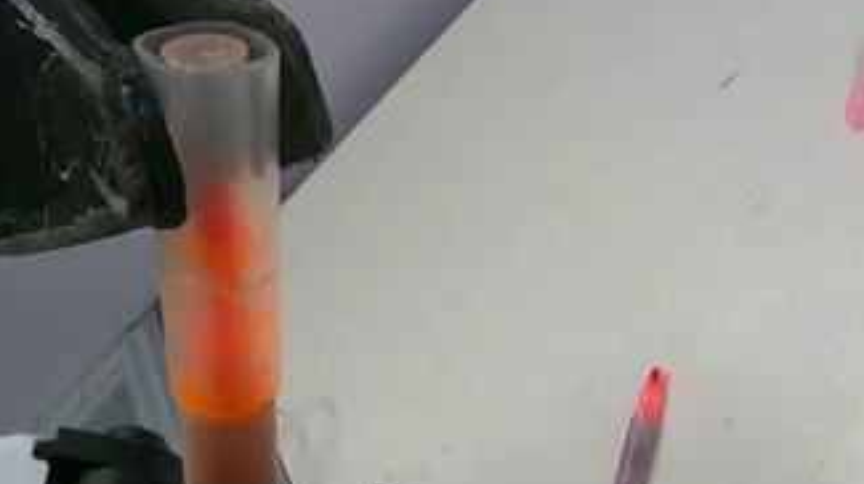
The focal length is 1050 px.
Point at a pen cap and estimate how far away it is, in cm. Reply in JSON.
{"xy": [214, 70], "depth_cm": 9.0}
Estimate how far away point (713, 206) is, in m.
0.48
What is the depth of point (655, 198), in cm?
50.4
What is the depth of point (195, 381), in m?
0.11
